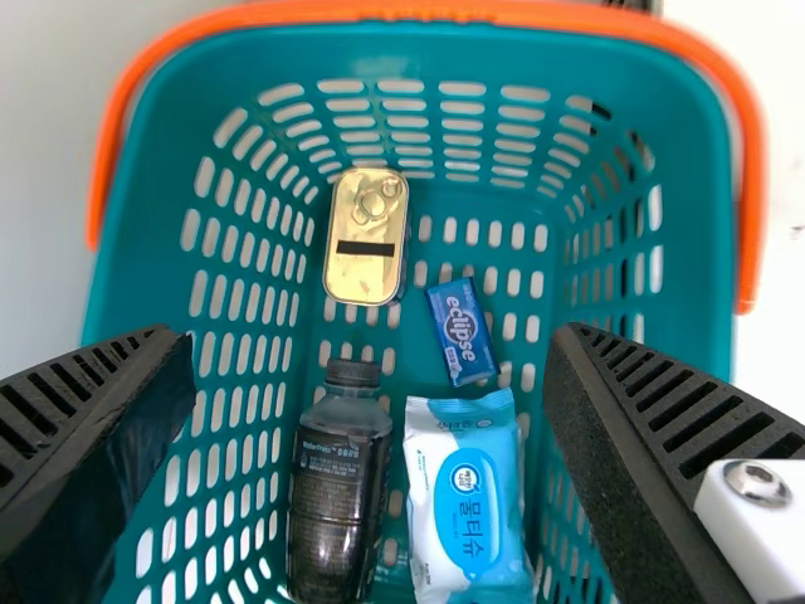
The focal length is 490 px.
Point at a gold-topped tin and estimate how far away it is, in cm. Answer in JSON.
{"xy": [367, 238], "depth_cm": 35.3}
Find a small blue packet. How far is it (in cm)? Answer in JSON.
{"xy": [463, 329], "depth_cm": 36.3}
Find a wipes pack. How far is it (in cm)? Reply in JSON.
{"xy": [468, 505], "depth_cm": 32.1}
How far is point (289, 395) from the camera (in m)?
0.38
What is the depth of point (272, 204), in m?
0.33
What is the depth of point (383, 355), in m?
0.39
